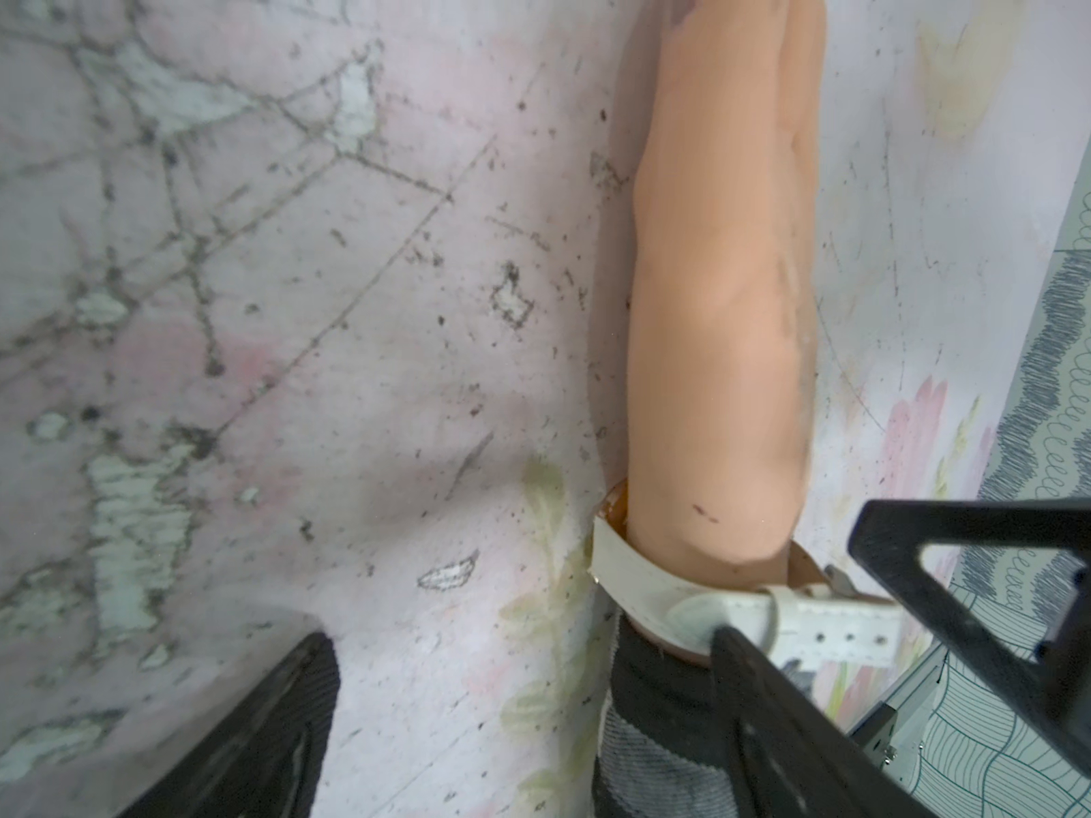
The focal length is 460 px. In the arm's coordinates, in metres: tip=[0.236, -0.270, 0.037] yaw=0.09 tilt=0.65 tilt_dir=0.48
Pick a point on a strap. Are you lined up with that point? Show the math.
Strap: pixel (812, 626)
Spot straight below the gripper: (469, 597)
Gap right in the image ≈ 0.051 m
Gap up in the image ≈ 0.005 m, after correcting for the viewing angle (in raw pixels, the point is below the landing spot)
Image right, in the arm's axes = (cos(yaw), sin(yaw)) = (cos(0.09), sin(0.09)) = (0.996, 0.090)
Image up, in the arm's axes = (-sin(yaw), cos(yaw)) = (-0.090, 0.996)
Move = gap right × image right + gap up × image up = 0.051 × (0.996, 0.090) + 0.005 × (-0.090, 0.996) = (0.050, 0.010) m
Target = tip + move = (0.236, -0.270) + (0.050, 0.010) = (0.286, -0.260) m
Distance to move = √(0.050² + 0.010²) = 0.051 m
Lined up (within 0.02 m)? 0.051 ≥ 0.02, so no
